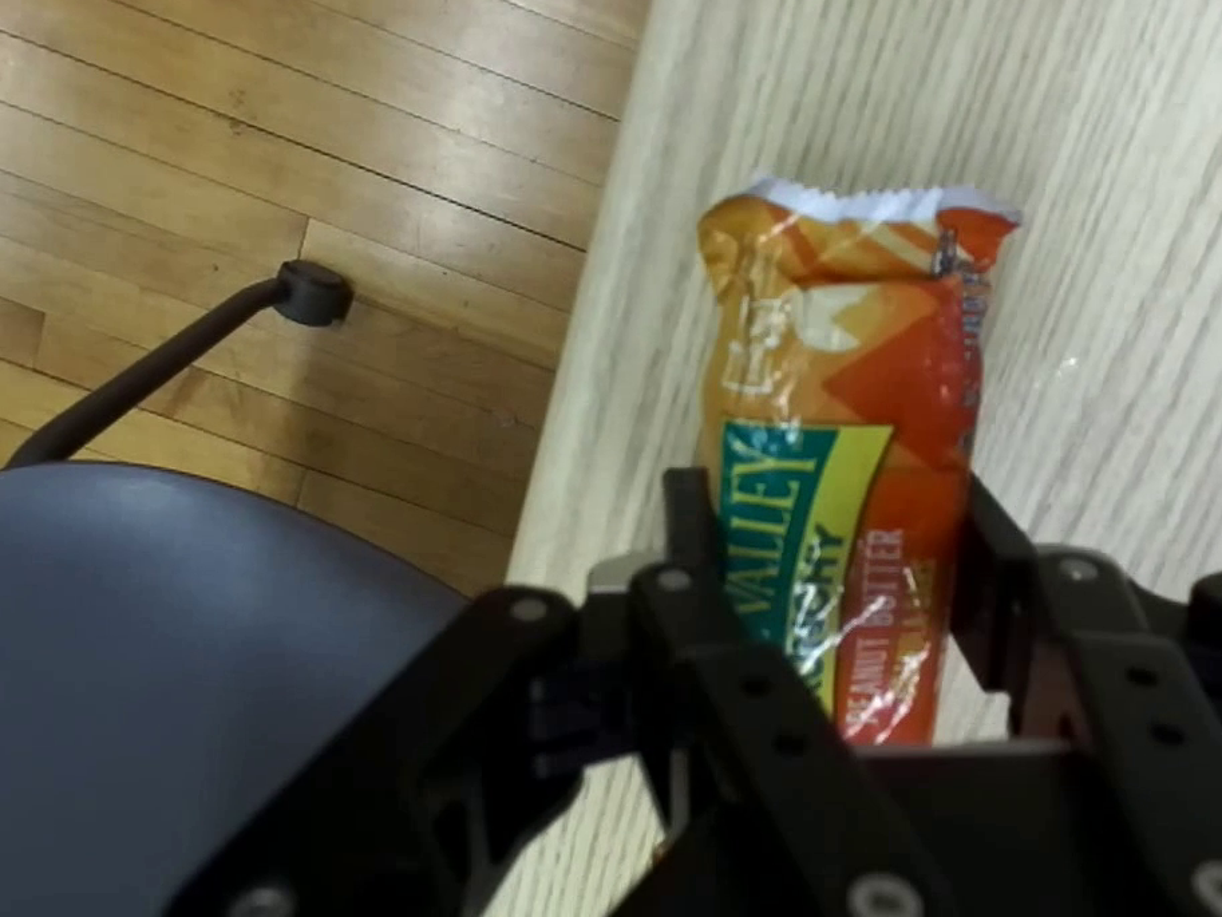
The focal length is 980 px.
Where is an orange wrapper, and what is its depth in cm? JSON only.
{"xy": [849, 276], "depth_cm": 14.0}
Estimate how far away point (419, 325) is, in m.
0.912
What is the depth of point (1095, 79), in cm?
16.4
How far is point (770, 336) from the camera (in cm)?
14.1
